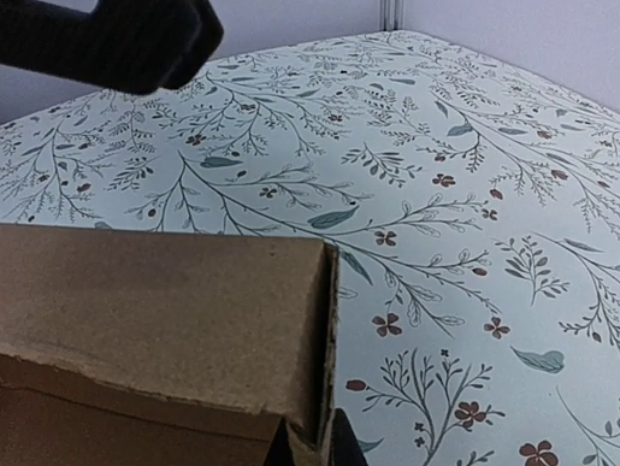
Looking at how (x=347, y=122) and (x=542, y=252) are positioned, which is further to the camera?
(x=347, y=122)

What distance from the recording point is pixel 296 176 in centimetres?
29.0

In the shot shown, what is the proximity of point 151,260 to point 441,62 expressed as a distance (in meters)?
0.529

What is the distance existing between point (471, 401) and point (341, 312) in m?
0.075

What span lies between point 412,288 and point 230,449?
0.124 m

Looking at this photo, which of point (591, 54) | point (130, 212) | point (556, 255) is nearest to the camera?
point (556, 255)

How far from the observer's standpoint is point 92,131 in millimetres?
369

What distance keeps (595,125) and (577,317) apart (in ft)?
0.961

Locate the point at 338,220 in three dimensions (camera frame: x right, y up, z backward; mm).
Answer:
(18, 7, -251)

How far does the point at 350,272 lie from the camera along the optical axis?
0.711ft

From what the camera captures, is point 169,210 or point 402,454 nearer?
point 402,454

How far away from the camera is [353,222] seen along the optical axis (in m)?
0.249

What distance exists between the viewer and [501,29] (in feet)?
1.665

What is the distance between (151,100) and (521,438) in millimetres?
455

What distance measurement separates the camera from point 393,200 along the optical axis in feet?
0.868

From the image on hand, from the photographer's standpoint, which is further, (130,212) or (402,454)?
(130,212)

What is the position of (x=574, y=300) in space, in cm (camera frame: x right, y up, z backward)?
(14.5, -3.8, -19.1)

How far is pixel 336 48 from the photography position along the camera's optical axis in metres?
0.556

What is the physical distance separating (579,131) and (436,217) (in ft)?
0.783

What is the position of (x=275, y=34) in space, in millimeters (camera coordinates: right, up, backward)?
(-56, 318, -606)

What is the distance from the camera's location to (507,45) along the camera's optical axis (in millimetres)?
511

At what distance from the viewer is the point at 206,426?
0.124 m

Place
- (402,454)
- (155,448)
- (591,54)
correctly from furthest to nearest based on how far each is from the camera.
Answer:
(591,54) > (402,454) > (155,448)
